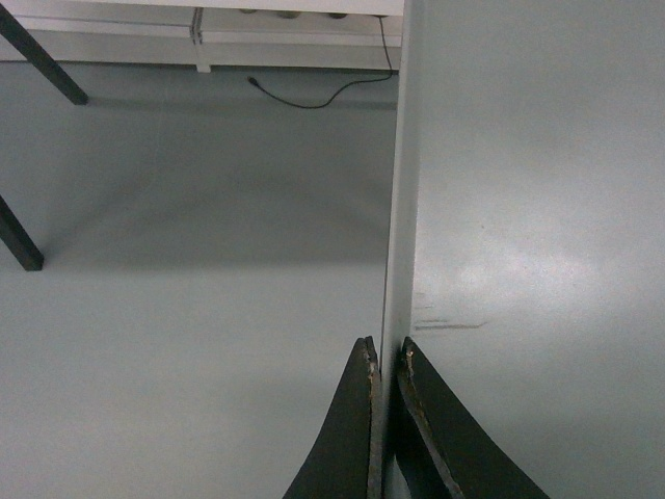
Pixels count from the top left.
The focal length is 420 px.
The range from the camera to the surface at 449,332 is eleven centimetres.
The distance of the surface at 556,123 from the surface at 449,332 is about seven centimetres.
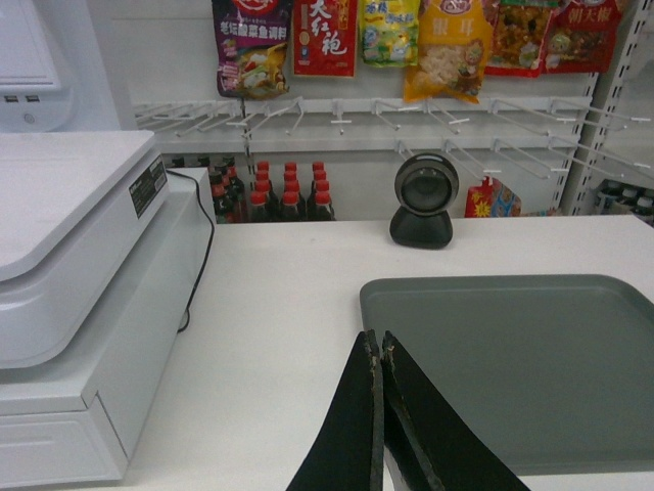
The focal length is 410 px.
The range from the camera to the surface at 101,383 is twenty-eight centimetres.
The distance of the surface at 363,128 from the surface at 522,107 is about forty centimetres.
